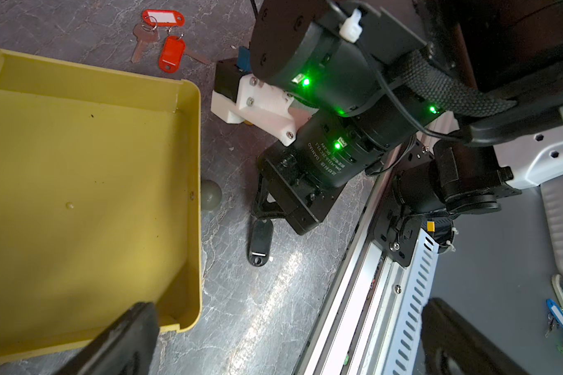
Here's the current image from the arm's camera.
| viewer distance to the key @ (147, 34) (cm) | 33 |
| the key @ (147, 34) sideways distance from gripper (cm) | left 16 |
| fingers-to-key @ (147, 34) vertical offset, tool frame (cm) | up 6 |
